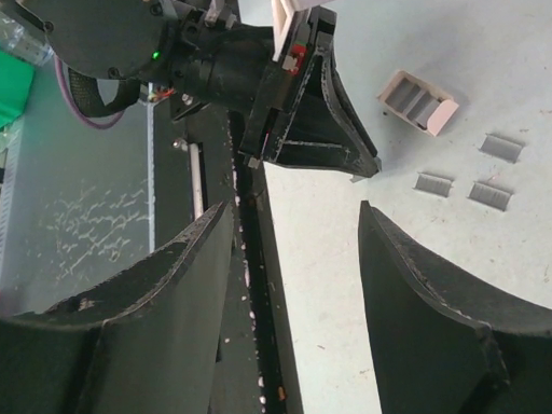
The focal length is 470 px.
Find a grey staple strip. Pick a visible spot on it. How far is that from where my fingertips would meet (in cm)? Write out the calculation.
Where the fingertips would meet: pixel (293, 215), depth ~ 14.9 cm
Grey staple strip: pixel (486, 194), depth ~ 32.0 cm
Ahead = object depth - fingertip depth = 32.0 - 14.9 = 17.1 cm
Right of the fingertips ~ 13.2 cm
Down from the fingertips ~ 0.5 cm
Total distance = sqrt(ahead**2 + right**2 + down**2) = sqrt(17.1**2 + 13.2**2 + 0.5**2) = 21.6 cm
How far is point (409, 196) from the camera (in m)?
0.354
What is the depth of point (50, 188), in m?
0.683
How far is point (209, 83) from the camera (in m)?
0.292
